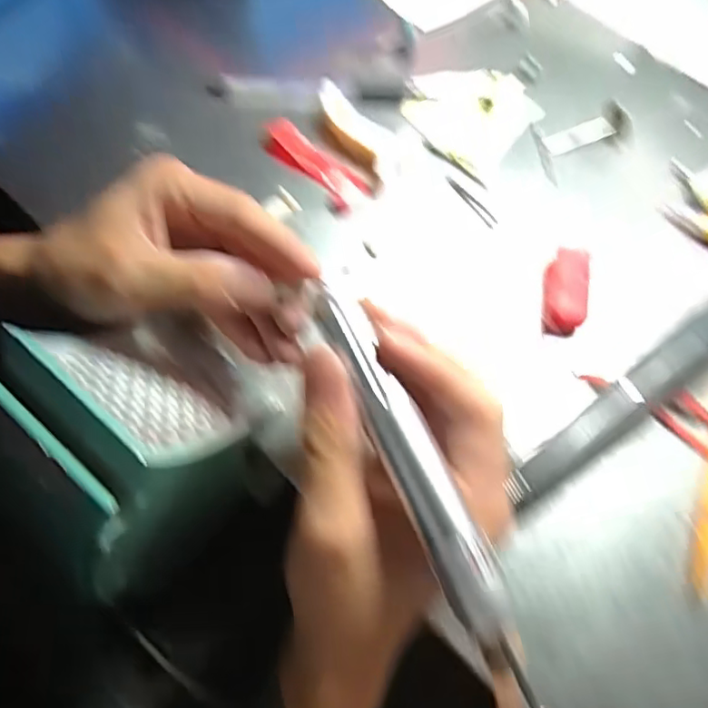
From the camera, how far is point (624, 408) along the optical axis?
0.865 ft

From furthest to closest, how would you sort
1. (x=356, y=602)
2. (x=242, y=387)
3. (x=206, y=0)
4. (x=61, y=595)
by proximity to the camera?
1. (x=206, y=0)
2. (x=61, y=595)
3. (x=242, y=387)
4. (x=356, y=602)

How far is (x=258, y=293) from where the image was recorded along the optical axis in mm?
230

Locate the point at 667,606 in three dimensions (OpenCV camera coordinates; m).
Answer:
(0.131, 0.105, 0.251)

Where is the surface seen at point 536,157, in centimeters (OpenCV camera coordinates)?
(10.8, -11.6, 35.5)

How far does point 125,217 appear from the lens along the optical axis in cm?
23.3

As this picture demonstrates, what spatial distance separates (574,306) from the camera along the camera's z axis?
29.1 centimetres

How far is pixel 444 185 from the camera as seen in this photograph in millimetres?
331

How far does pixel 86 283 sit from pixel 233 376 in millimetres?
76

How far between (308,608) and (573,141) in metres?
0.300

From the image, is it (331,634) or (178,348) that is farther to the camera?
(178,348)

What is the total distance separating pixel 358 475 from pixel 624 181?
0.918ft

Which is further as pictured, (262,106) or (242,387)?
(262,106)

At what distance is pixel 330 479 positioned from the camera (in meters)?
0.186

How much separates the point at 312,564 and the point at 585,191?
289mm

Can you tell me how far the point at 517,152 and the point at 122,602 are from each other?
33.9 centimetres

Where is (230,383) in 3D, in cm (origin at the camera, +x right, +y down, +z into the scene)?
(-5.7, 1.4, 27.6)

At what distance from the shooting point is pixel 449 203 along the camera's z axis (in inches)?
13.36

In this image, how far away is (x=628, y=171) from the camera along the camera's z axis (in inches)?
14.29

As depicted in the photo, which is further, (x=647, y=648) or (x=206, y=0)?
(x=206, y=0)

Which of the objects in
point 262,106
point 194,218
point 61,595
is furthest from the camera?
point 262,106

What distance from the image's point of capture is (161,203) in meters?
0.237

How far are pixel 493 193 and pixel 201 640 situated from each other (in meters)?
0.306
